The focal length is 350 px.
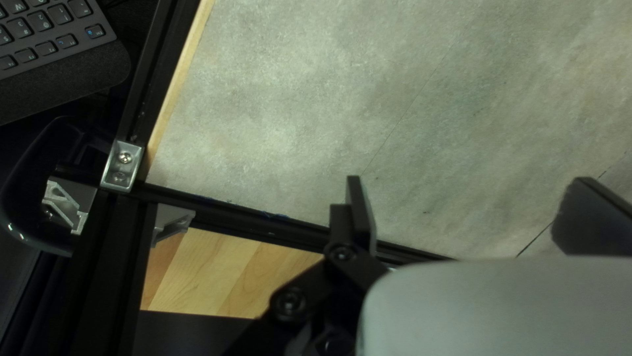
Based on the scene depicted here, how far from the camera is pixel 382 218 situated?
37.0 cm

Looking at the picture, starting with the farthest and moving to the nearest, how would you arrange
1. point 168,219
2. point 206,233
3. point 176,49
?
point 206,233 → point 168,219 → point 176,49

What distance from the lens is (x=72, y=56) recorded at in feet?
1.139

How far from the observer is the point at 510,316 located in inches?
2.65

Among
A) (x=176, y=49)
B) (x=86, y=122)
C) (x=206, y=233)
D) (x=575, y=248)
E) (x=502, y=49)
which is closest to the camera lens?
(x=575, y=248)

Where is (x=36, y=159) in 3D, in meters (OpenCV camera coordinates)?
(-0.228, -0.016, 0.286)

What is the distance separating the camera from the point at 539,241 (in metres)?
0.481

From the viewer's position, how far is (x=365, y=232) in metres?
0.110

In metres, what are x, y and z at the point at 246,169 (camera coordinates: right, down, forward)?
(-0.057, -0.007, 0.288)

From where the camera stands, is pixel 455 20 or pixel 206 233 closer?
pixel 455 20

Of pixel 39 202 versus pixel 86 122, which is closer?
pixel 39 202

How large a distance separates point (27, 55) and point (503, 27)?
428 millimetres

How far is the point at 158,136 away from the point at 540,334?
0.249 meters

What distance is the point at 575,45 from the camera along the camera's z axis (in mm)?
304

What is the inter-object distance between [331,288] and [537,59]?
306 millimetres

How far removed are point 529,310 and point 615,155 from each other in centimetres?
46.9

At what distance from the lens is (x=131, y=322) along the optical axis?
182mm

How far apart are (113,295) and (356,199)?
0.149m

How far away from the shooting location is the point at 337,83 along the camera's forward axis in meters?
0.265

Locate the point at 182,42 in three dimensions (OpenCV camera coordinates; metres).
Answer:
(-0.084, -0.086, 0.221)

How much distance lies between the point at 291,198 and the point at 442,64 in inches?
6.67

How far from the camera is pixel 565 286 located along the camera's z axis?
7.4 cm

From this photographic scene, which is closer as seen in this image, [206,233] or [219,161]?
[219,161]
